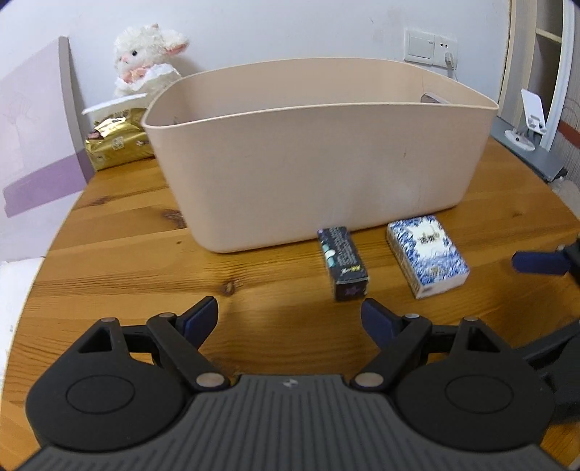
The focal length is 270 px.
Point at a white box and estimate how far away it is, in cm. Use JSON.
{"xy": [431, 263], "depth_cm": 17.7}
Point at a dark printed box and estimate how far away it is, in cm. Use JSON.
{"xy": [345, 267], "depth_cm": 17.8}
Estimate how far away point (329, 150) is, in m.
0.153
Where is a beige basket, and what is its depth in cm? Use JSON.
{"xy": [272, 153], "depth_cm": 14.8}
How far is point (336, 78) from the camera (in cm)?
30.4
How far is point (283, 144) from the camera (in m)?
0.144
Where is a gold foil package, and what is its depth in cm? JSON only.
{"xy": [117, 141], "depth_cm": 34.4}
